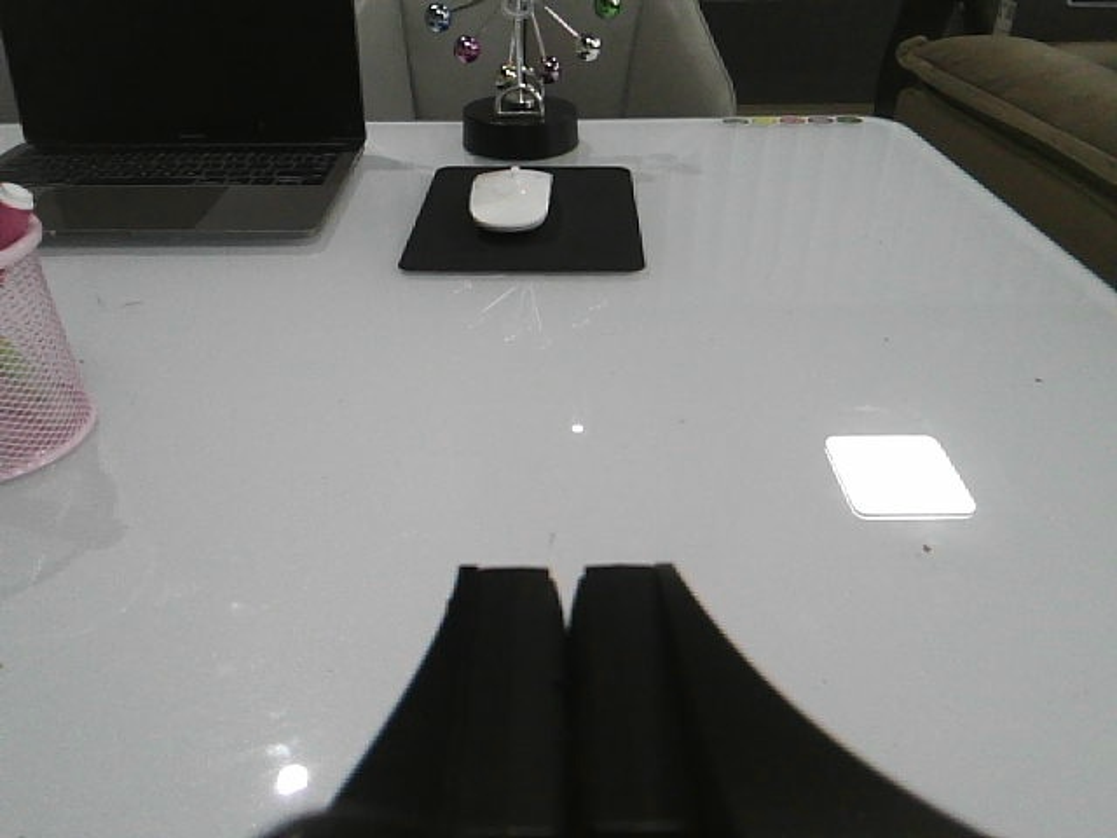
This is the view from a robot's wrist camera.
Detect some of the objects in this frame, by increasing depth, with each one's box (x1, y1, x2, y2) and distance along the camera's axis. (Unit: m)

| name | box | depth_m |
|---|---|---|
| white computer mouse | [469, 166, 553, 232] | 0.614 |
| black mouse pad | [400, 166, 646, 272] | 0.628 |
| ornament stand with colored balls | [426, 0, 621, 161] | 0.743 |
| black laptop | [0, 0, 365, 239] | 0.761 |
| gray chair | [356, 0, 737, 120] | 0.924 |
| brown cushion | [897, 35, 1117, 187] | 1.199 |

